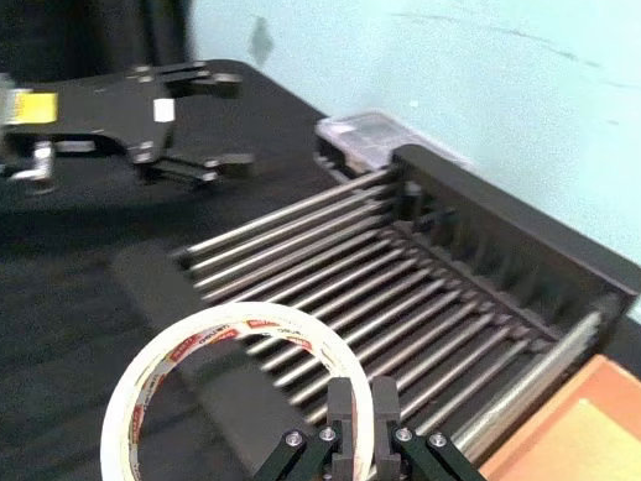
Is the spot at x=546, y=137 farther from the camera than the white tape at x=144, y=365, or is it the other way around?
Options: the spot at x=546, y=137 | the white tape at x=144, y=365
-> the spot at x=546, y=137
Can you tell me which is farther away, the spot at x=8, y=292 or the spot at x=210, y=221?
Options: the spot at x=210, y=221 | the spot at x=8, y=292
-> the spot at x=210, y=221
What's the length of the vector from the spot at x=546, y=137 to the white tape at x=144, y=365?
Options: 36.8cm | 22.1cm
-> 36.8cm
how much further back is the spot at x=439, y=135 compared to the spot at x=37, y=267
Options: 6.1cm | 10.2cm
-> 10.2cm
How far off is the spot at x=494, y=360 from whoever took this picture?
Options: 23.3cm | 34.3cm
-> 34.3cm
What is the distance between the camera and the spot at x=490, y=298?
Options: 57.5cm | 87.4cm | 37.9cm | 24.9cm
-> 37.9cm
